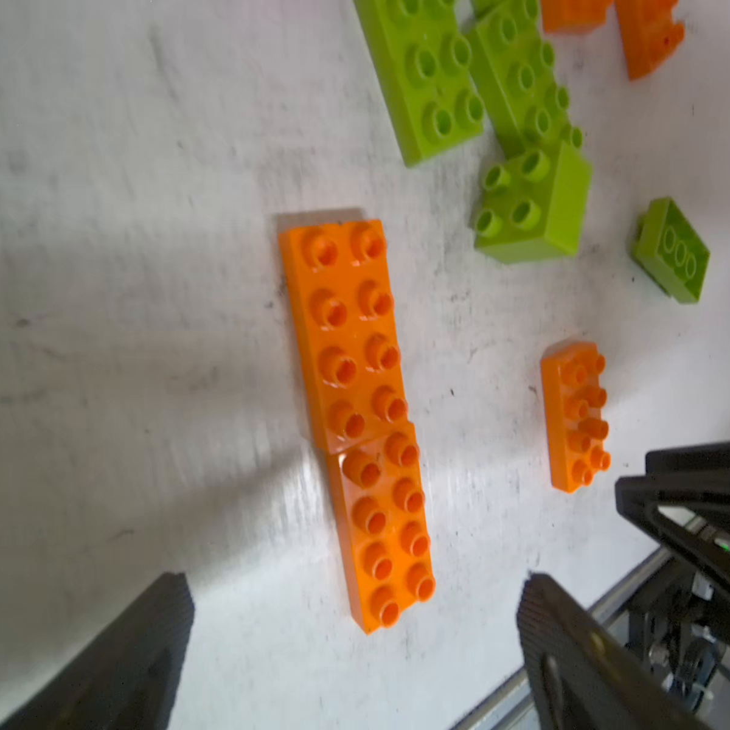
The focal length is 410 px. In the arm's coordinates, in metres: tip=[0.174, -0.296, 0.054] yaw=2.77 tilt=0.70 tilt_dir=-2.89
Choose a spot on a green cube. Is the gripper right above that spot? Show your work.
Green cube: at (530, 216)
Going straight down, the gripper lands at: (284, 527)
Offset right in the picture ≈ 0.074 m
Offset up in the picture ≈ 0.092 m
Picture right, in the arm's axes = (cos(yaw), sin(yaw)) = (cos(2.77), sin(2.77)) = (-0.932, 0.363)
Picture up, in the arm's axes = (-sin(yaw), cos(yaw)) = (-0.363, -0.932)
Move = offset right * picture right + offset up * picture up = 0.074 * (-0.932, 0.363) + 0.092 * (-0.363, -0.932) = (-0.102, -0.059) m
New position = tip + move = (0.174, -0.296) + (-0.102, -0.059) = (0.072, -0.355) m
Distance to move = sqrt((-0.102)^2 + (-0.059)^2) = 0.118 m
Lined up (within 0.02 m)? 0.118 >= 0.02, so no
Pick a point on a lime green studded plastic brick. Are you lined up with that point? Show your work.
Lime green studded plastic brick: at (421, 49)
Going straight down, the gripper lands at: (284, 527)
Offset right in the picture ≈ 0.038 m
Offset up in the picture ≈ 0.135 m
Picture right, in the arm's axes = (cos(yaw), sin(yaw)) = (cos(2.77), sin(2.77)) = (-0.932, 0.363)
Picture up, in the arm's axes = (-sin(yaw), cos(yaw)) = (-0.363, -0.932)
Move = offset right * picture right + offset up * picture up = 0.038 * (-0.932, 0.363) + 0.135 * (-0.363, -0.932) = (-0.084, -0.112) m
New position = tip + move = (0.174, -0.296) + (-0.084, -0.112) = (0.090, -0.408) m
Distance to move = sqrt((-0.084)^2 + (-0.112)^2) = 0.140 m
Lined up (within 0.02 m)? 0.140 >= 0.02, so no
